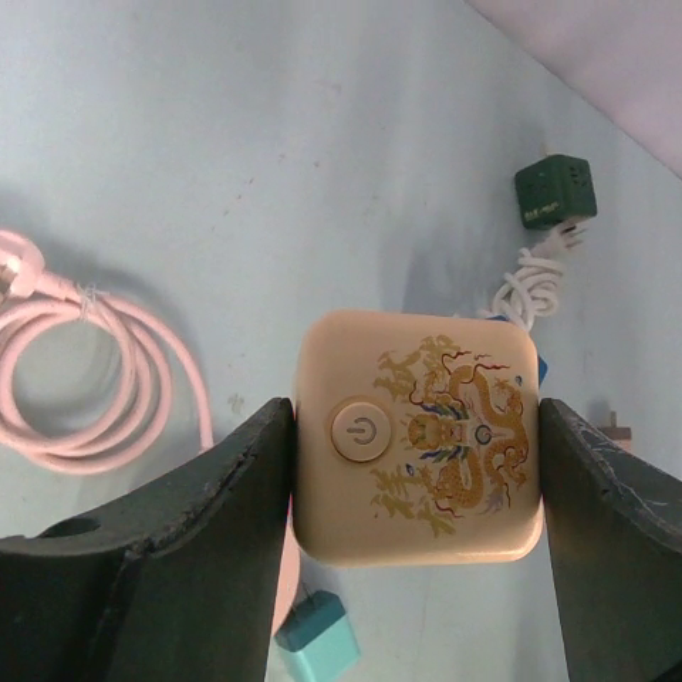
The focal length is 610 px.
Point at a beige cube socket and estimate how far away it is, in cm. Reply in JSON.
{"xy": [415, 490], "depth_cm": 13.1}
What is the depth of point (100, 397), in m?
0.337
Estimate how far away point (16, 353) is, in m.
0.302
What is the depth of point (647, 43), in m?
0.631
